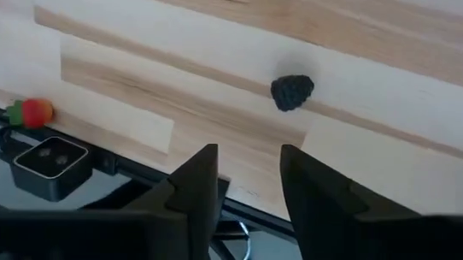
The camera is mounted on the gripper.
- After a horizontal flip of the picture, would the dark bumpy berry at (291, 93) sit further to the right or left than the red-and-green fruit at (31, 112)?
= left
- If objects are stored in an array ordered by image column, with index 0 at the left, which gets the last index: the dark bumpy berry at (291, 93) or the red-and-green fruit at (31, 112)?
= the dark bumpy berry
